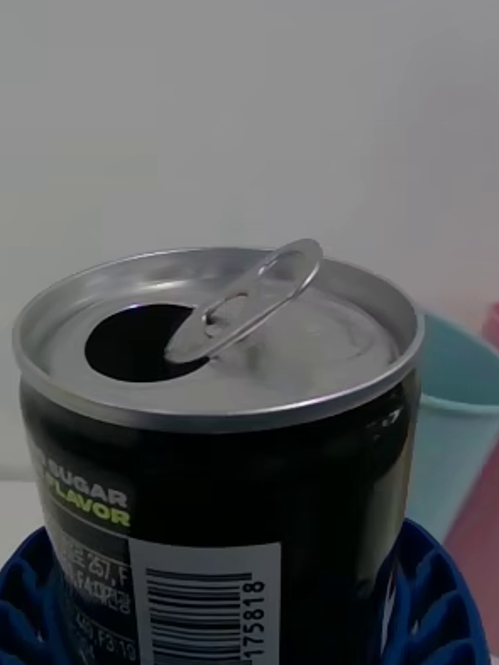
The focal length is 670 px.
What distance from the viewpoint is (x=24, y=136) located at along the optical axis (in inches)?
15.75

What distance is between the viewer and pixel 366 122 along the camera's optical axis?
474 mm

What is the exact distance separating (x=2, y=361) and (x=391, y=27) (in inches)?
13.90

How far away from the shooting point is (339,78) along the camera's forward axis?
17.86 inches

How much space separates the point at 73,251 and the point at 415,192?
26.1 centimetres

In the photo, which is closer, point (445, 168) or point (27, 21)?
point (27, 21)

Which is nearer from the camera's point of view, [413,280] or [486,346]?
[486,346]

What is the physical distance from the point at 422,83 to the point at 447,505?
11.97 inches

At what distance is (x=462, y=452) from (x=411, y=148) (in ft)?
0.884

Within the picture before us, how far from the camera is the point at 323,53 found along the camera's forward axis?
1.453 feet

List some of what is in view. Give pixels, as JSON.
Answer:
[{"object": "can", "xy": [219, 506]}]

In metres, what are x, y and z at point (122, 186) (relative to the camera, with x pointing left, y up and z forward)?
(0.084, 0.097, 0.434)

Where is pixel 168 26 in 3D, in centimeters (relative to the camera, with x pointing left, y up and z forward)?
(5.0, 19.0, 40.3)

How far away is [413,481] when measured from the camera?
12.12 inches

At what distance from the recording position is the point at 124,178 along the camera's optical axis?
43.2 cm

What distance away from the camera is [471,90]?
49.2cm

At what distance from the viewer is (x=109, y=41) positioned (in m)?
0.395

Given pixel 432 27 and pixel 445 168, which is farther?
pixel 445 168
